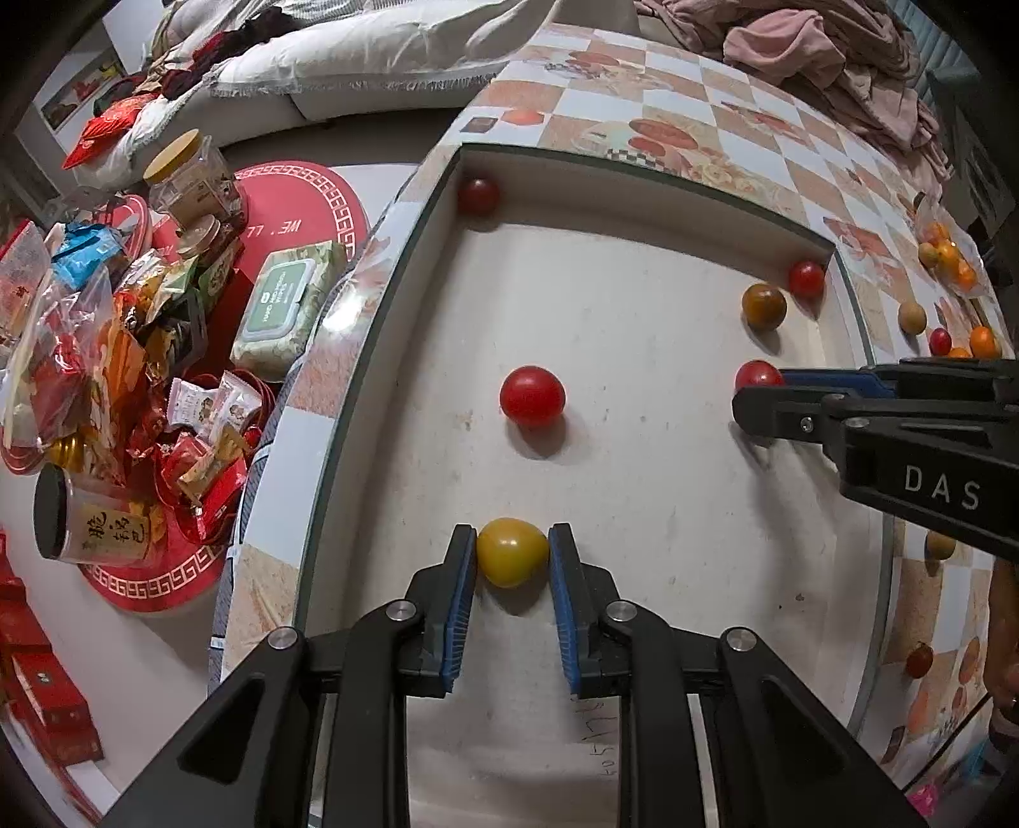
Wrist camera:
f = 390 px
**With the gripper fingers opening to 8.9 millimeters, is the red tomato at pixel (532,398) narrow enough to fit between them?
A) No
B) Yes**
A) No

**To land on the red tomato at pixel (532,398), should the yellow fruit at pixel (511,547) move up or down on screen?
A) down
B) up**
B) up

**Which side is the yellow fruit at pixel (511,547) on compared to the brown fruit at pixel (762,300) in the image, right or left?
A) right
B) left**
B) left

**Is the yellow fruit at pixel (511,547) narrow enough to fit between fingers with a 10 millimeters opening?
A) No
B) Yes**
A) No

